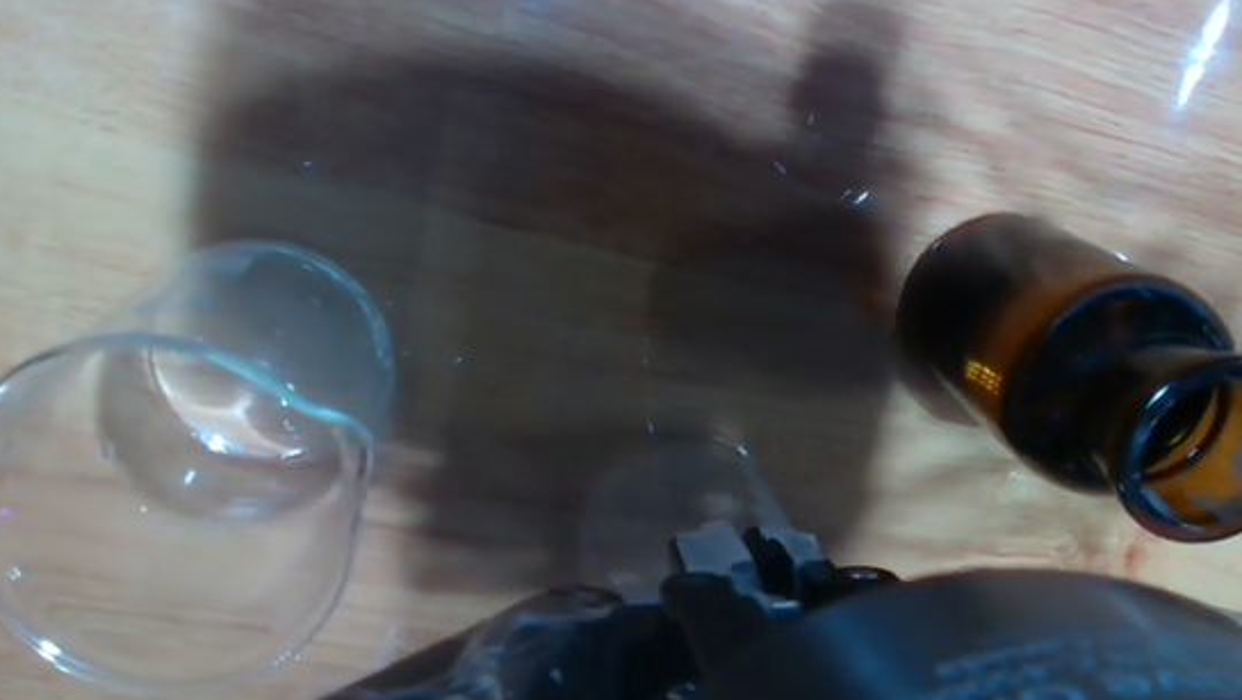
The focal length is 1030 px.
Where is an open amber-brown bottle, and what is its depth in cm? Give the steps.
Pixel: (1081, 372)
Endpoints: (1047, 477), (1153, 273)
Span in pixels = √((1153 - 1047)² + (477 - 273)²) = 230 px
Actual span ≈ 5.2 cm
Depth = focal length × actual span / span in pixels = 1030 × 5.2 / 230 = 23.3 cm
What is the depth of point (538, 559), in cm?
32.7
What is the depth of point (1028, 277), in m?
0.257
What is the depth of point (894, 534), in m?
0.333
